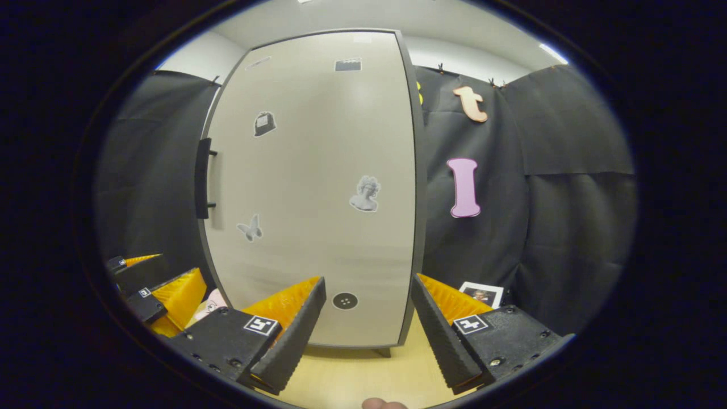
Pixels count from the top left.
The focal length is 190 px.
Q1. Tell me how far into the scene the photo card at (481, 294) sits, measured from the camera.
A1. 43.8cm

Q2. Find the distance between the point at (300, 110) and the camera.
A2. 21.7cm

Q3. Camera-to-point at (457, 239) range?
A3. 79.7cm

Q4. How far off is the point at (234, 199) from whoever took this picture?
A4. 22.6cm

